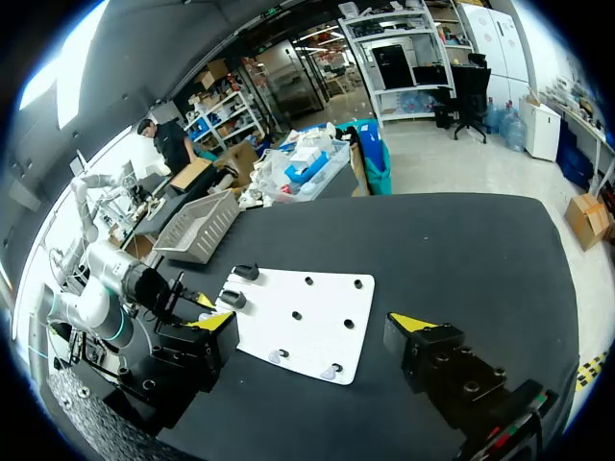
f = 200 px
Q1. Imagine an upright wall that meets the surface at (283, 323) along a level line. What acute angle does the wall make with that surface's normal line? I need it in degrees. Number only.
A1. 1

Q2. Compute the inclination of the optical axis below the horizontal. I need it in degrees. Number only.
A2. 39

